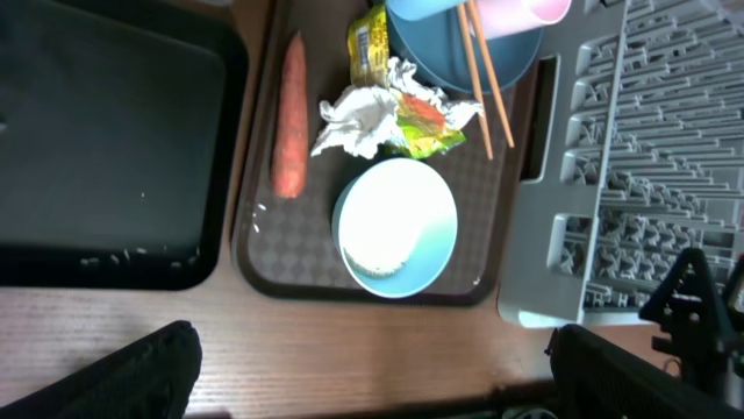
Operator: If the end effector should aim straight at the black tray at (x=105, y=139), what in-plane move is needed?
Robot: 7.3 in left, 0.1 in up
Operator: Would moving the gripper 5 in in its pointing direction leave it still before the black tray at (x=105, y=139)? Answer yes or no.
Robot: Yes
